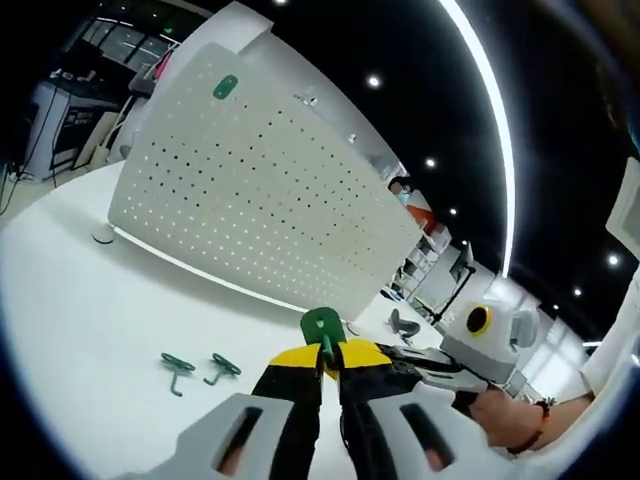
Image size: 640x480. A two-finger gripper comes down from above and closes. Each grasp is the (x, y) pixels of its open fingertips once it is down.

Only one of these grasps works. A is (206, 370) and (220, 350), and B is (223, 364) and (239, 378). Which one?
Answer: A

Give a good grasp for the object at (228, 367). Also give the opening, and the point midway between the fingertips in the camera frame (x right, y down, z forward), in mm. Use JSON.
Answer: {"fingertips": [[215, 374], [232, 359]], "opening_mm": 44, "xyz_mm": [-136, 164, 226]}

